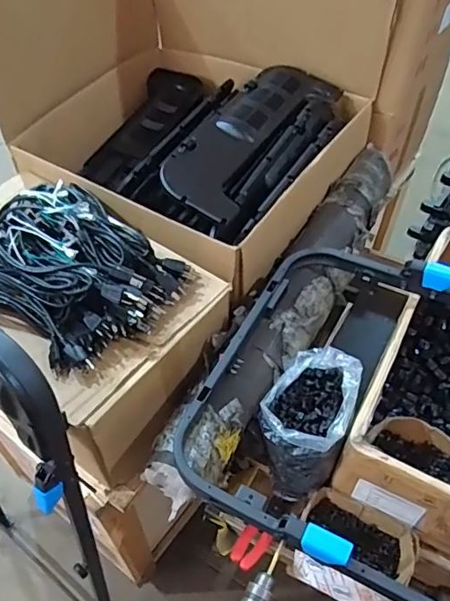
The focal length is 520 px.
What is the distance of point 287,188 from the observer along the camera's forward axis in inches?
38.90

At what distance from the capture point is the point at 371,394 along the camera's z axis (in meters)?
0.80

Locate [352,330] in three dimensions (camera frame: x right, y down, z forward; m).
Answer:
(0.291, 0.073, 1.214)

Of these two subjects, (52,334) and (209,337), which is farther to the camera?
(209,337)

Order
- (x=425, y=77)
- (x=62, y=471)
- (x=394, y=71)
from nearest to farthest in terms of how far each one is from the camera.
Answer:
(x=62, y=471), (x=394, y=71), (x=425, y=77)

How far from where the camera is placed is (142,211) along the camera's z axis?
963 millimetres

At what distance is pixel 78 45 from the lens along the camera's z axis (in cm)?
115.9

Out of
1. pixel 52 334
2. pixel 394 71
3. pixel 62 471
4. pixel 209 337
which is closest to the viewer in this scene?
pixel 62 471

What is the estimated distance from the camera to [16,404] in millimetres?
610

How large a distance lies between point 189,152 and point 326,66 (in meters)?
0.41

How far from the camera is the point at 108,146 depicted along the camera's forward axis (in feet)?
3.95

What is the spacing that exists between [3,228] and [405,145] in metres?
1.01

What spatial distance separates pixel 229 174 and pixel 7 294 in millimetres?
454

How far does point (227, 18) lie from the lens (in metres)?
1.25

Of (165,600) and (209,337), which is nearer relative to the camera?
(209,337)

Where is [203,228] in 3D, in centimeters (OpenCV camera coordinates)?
(-4.0, -12.5, 95.2)

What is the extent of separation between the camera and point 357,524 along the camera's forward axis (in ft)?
2.75

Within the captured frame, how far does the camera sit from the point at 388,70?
1.13 m

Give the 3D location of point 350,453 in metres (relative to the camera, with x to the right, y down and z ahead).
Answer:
(0.182, 0.225, 0.749)

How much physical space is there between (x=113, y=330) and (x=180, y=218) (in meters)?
0.29

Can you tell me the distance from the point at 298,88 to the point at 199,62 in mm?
319

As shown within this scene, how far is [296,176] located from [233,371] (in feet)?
1.38

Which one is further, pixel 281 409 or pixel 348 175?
pixel 348 175
